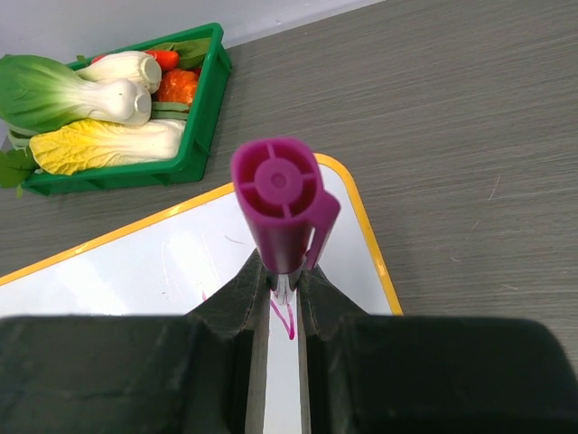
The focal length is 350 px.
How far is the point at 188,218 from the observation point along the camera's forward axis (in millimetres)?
218

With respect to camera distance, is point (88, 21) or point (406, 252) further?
point (88, 21)

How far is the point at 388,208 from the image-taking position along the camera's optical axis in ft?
1.19

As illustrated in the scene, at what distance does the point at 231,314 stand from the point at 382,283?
14.0cm

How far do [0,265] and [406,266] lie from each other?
61.9cm

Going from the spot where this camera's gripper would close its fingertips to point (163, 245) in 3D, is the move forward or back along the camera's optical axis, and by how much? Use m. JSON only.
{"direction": "forward", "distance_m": 0.075}

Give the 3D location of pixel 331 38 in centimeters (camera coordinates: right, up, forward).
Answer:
(5.9, 25.2, 49.7)

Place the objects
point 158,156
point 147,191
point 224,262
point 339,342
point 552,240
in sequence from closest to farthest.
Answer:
point 339,342 < point 224,262 < point 552,240 < point 158,156 < point 147,191

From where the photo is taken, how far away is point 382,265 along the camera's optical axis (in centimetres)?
20.2

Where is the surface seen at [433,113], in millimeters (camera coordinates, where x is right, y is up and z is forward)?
(159, 114, 389)

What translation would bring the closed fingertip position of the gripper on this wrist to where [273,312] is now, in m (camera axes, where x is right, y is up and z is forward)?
(-0.008, -0.041, 0.070)

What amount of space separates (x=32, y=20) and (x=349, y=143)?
1.871 feet

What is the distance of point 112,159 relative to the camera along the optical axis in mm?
457

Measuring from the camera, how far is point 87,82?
438 millimetres

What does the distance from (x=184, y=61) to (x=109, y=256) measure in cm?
34.7

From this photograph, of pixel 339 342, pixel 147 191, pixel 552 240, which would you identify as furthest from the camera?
pixel 147 191

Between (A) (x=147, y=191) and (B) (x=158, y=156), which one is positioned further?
(A) (x=147, y=191)

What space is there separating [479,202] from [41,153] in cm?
51.4

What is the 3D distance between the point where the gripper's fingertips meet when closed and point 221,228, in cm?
7.7

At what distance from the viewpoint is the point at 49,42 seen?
24.26 inches

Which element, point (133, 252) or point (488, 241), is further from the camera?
point (488, 241)

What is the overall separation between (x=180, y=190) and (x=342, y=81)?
0.852 feet

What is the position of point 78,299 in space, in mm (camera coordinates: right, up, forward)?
(-148, -58, 245)

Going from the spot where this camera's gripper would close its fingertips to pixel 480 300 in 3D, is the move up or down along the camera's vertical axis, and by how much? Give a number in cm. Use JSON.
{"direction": "down", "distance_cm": 5.3}

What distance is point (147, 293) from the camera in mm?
233

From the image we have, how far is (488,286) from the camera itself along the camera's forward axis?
301mm

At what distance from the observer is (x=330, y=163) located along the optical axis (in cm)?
19.7
